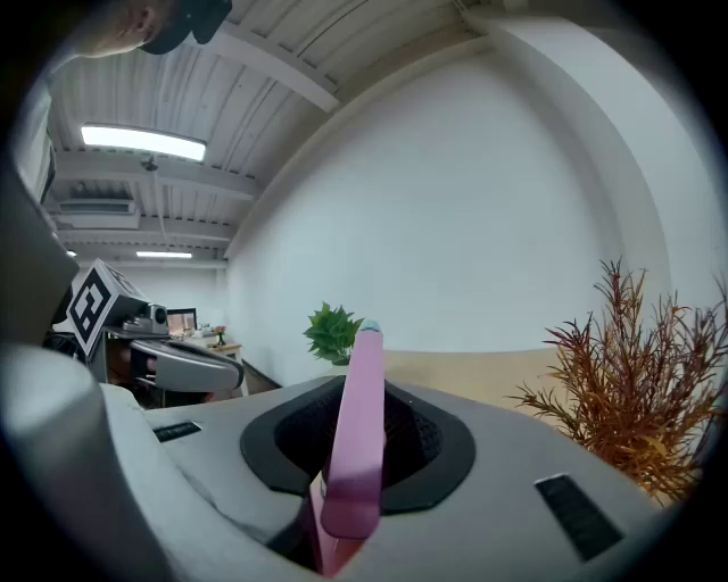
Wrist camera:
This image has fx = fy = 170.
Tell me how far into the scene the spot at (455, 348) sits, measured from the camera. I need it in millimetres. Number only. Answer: 751
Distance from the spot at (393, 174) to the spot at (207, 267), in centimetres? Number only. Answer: 450.4
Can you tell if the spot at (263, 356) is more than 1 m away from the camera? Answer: Yes.
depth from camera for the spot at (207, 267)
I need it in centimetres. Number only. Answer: 319.9
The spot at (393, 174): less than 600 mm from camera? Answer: No.
